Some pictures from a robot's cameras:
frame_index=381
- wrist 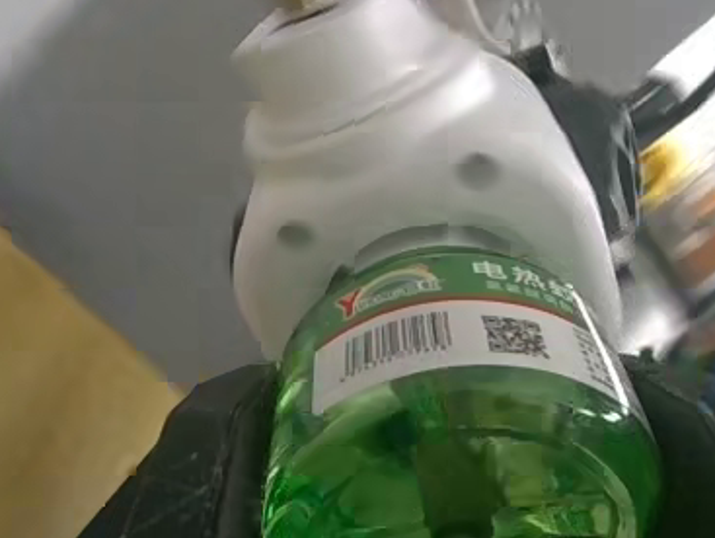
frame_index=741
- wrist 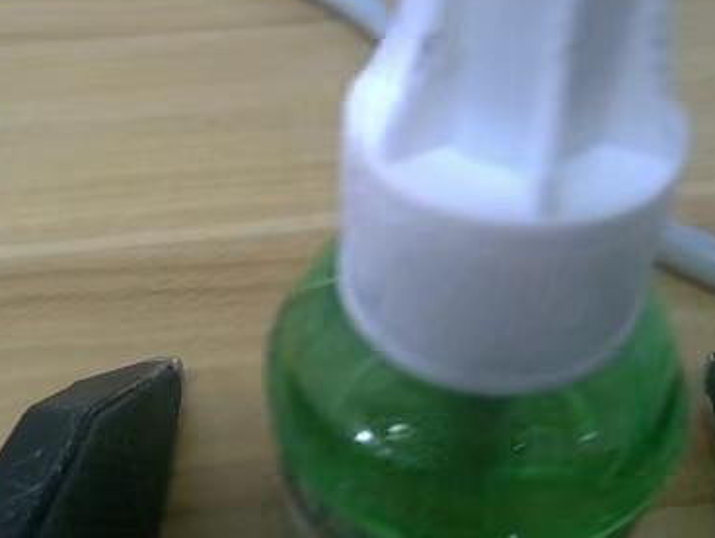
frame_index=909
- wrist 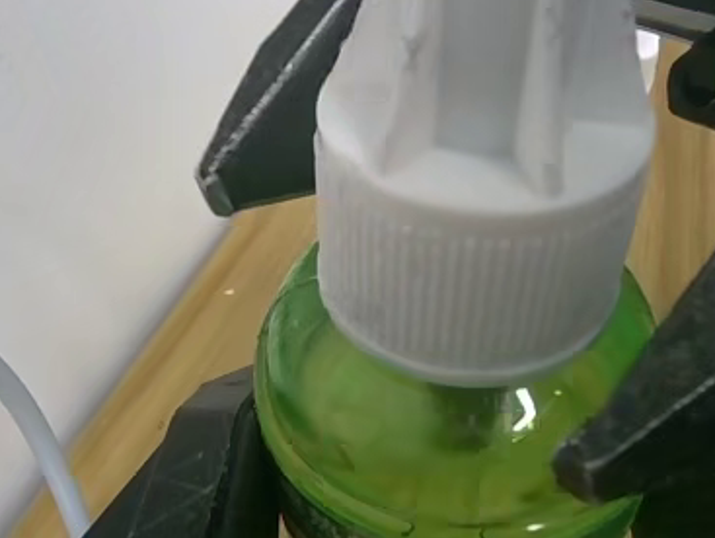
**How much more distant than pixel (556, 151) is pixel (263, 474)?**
Roughly 0.022 meters

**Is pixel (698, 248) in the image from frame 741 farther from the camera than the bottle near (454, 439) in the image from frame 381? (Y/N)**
Y

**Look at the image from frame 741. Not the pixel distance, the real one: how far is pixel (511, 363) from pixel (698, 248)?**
Roughly 0.076 meters

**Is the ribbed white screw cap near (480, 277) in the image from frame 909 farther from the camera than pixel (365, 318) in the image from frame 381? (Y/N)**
N

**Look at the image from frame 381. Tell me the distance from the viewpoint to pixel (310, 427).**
Roughly 0.073 meters

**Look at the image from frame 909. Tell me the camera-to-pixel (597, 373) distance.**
Roughly 0.064 meters

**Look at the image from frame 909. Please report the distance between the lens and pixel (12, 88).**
Roughly 0.295 meters

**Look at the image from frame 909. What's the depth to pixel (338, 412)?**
Roughly 0.066 meters

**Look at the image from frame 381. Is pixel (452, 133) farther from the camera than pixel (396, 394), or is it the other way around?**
Pixel (452, 133)

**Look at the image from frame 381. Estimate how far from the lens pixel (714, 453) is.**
Roughly 0.070 meters

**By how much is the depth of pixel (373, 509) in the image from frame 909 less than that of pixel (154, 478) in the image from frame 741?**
0.022 meters

